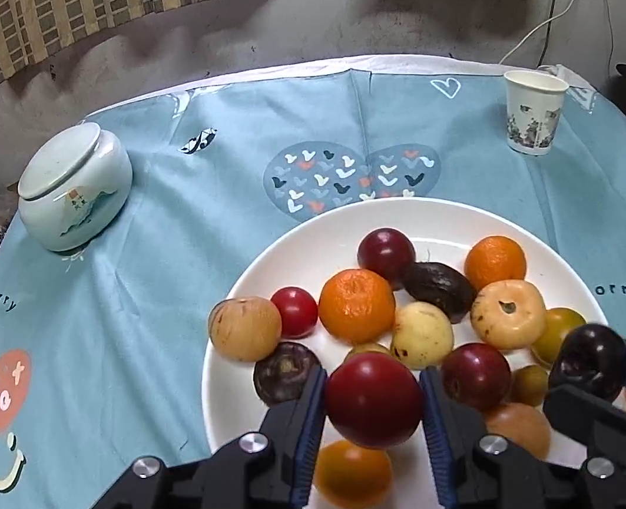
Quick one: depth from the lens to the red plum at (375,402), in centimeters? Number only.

9.8

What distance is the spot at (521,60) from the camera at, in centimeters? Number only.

83.6

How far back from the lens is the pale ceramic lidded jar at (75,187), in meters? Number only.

0.275

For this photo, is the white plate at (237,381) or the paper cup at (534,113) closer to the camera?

white plate

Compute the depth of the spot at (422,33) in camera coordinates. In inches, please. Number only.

33.0

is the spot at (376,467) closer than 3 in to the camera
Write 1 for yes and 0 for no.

0

